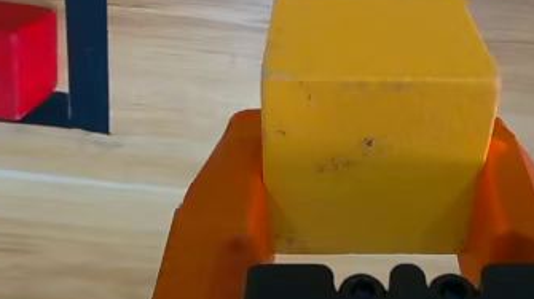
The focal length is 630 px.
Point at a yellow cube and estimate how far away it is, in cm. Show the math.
Position in the image: (380, 77)
Edge pixels: (263, 119), (493, 119)
Apparent size = 493 - 263 = 230 px
True size ≈ 4.1 cm
Depth = focal length · true size / apparent size = 630 · 4.1 / 230 = 11.2 cm
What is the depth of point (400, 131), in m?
0.112
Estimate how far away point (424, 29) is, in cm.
12.1
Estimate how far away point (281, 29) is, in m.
0.119
